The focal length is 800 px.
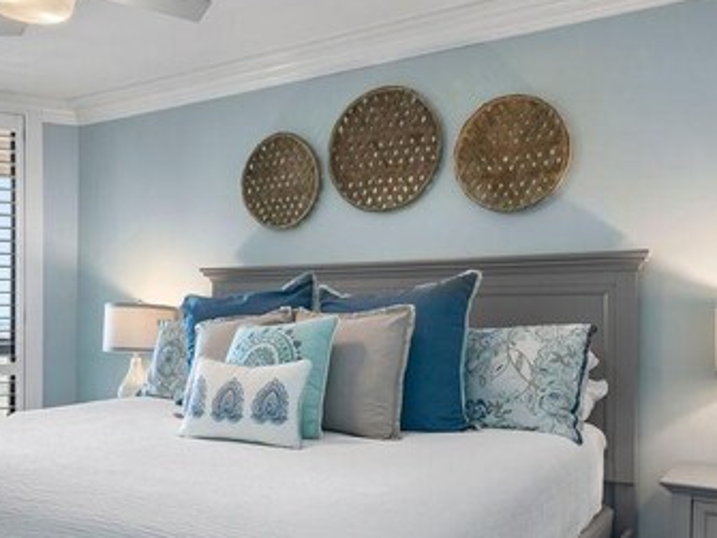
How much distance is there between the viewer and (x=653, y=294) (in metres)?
3.16

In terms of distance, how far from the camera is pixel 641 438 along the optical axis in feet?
10.3

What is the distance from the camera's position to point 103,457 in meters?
2.03

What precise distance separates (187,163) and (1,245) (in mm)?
1255

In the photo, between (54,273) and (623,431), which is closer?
(623,431)

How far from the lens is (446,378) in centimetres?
274

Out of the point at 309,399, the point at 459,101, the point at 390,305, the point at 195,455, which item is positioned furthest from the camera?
the point at 459,101

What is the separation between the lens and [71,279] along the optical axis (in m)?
4.89

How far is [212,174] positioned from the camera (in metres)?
4.39

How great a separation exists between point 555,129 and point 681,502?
4.90 feet

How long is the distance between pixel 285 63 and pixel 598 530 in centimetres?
260

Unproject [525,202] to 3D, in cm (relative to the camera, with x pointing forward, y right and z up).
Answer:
(340, 67, 27)

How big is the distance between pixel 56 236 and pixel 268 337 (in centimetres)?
279

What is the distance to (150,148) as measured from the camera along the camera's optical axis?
15.2 feet

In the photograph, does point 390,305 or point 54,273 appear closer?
point 390,305

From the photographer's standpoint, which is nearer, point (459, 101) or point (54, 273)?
point (459, 101)

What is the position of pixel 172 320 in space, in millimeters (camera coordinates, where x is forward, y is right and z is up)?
(3821, -914, -252)

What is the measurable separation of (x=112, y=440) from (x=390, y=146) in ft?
6.61

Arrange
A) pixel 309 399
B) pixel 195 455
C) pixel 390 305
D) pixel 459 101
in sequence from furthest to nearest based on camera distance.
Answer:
pixel 459 101 > pixel 390 305 > pixel 309 399 > pixel 195 455

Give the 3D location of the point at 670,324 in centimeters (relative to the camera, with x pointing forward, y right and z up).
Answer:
(312, 115, -21)

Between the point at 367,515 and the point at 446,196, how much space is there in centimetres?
224

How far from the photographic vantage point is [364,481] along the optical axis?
185 centimetres

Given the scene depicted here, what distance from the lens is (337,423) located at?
260 centimetres
